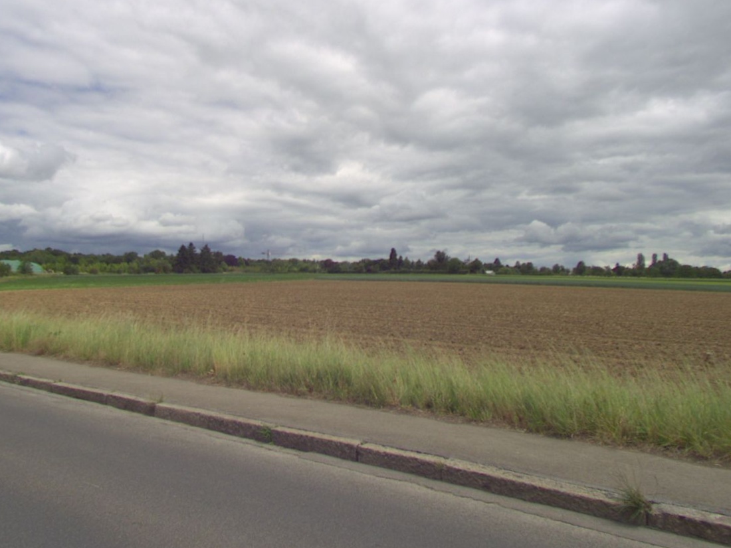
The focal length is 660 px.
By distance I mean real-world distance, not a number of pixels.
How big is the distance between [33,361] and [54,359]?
409mm

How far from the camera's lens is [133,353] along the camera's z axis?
1053 cm

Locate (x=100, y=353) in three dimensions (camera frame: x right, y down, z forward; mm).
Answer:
(-4594, 1351, 11046)

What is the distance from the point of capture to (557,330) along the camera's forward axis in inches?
1350

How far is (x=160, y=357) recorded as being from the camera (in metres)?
10.3

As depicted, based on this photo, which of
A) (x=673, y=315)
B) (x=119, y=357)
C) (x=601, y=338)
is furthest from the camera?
(x=673, y=315)

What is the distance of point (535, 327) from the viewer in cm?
3602

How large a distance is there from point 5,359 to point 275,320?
25.1 metres

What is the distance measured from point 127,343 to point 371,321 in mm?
26494

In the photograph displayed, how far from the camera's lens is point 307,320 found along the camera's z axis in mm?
36927

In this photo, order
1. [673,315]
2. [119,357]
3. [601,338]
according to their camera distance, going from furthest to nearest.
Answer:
[673,315], [601,338], [119,357]

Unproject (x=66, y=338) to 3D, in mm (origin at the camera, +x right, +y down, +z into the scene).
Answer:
(-5764, 1222, 12212)

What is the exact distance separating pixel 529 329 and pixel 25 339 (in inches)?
1037

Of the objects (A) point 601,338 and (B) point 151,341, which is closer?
(B) point 151,341

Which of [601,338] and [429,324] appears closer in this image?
[601,338]

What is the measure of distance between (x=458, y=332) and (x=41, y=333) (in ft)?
72.0

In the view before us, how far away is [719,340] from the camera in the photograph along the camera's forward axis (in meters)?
30.6

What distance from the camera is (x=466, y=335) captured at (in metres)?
30.9

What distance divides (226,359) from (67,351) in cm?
416

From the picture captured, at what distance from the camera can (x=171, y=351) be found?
10.7 m

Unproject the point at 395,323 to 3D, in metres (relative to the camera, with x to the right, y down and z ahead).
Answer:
(1.53, 2.57, 36.19)

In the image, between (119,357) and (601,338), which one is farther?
(601,338)

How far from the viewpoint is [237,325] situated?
32865 millimetres
